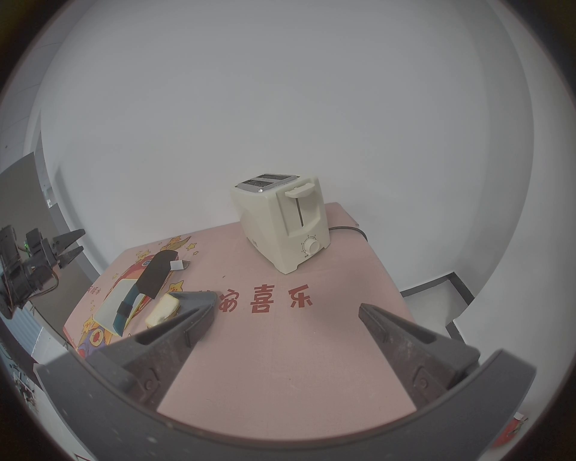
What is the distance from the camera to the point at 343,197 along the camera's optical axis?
57.8cm

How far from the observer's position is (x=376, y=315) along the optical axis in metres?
0.078

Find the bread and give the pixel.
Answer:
[164,310]

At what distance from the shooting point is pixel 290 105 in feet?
1.545

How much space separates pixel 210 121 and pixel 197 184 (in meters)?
0.235

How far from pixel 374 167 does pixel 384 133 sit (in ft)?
0.491

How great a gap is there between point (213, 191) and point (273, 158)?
9.65 inches

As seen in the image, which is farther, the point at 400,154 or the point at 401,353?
the point at 400,154

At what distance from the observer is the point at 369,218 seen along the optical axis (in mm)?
607

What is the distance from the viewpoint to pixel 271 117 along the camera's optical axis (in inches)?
19.25

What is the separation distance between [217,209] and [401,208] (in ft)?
2.503

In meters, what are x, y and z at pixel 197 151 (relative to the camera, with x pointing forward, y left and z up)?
(0.474, 0.324, 0.282)

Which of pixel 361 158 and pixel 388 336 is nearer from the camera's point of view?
pixel 388 336

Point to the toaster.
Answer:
[283, 219]

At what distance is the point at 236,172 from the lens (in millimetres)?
524

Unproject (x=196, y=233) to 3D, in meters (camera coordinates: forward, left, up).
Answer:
(0.547, 0.351, -0.012)

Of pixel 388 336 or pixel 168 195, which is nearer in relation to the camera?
pixel 388 336

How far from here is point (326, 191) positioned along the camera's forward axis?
565 millimetres

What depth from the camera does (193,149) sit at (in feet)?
1.536
